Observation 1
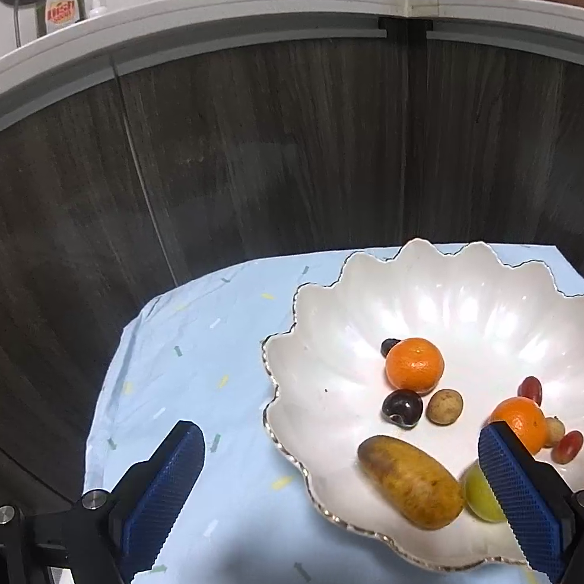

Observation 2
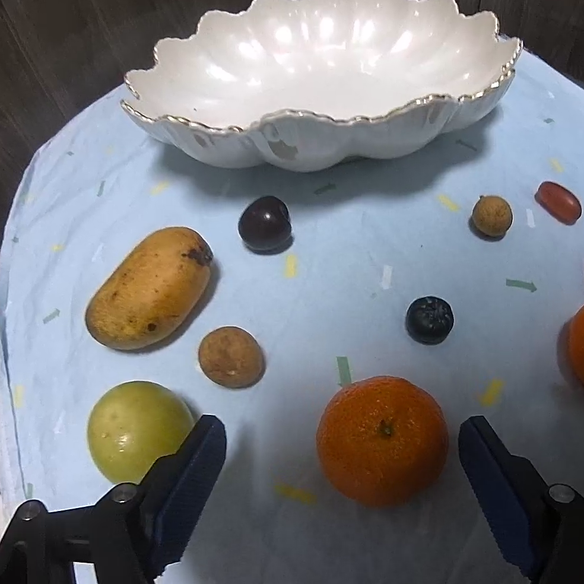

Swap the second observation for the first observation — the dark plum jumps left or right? right
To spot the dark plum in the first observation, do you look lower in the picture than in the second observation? yes
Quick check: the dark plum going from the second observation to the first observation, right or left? right
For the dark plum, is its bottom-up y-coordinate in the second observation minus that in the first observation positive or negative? positive
